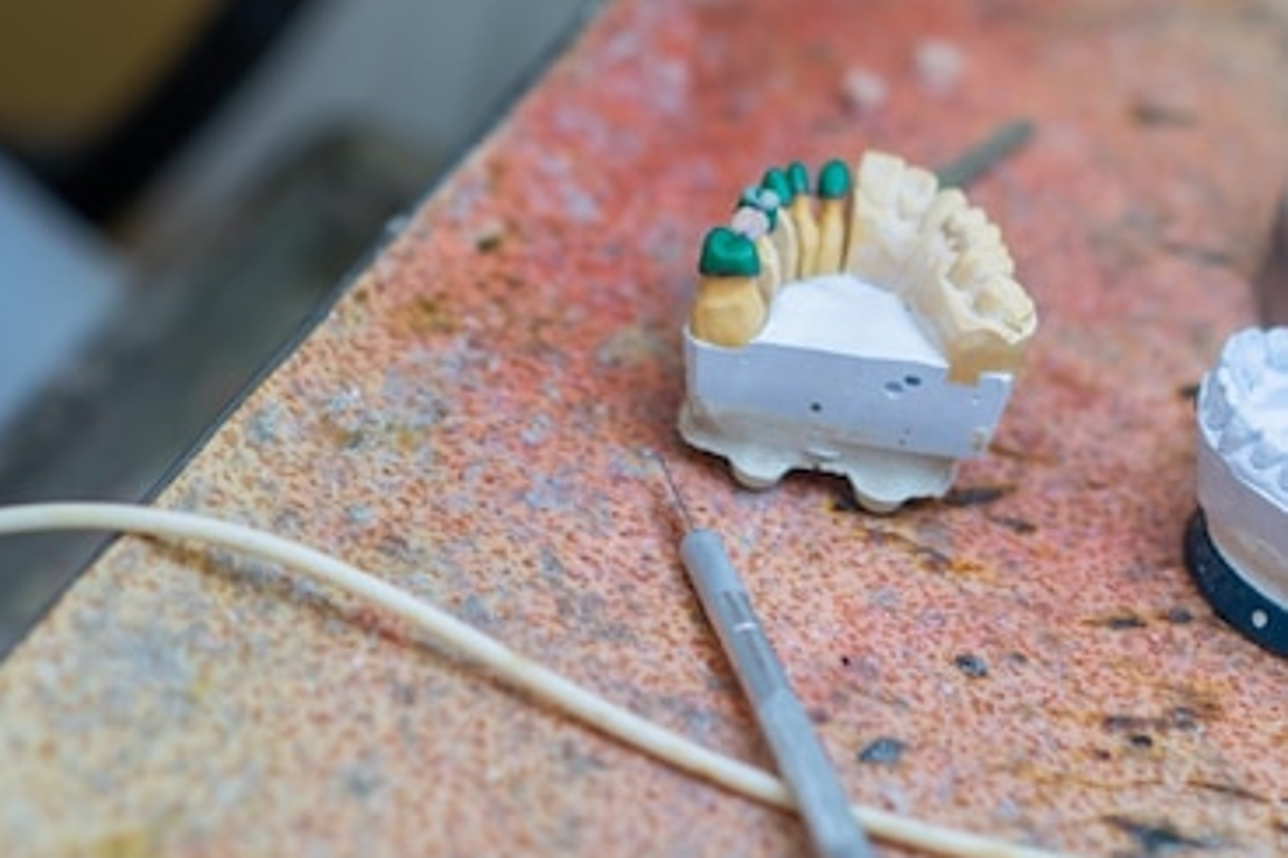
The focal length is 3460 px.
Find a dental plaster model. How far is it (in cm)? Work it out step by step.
Position in the image: (852, 330)
Edge pixels: (684, 432), (1002, 243)
Apparent size = sqrt((1002 - 684)^2 + (432 - 243)^2) = 370 px
True size: about 6.7 cm
Distance = focal length * true size / apparent size = 3460 * 6.7 / 370 = 62.7 cm
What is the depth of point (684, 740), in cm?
57.8
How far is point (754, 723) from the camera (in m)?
0.586
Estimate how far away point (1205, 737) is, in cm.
60.8
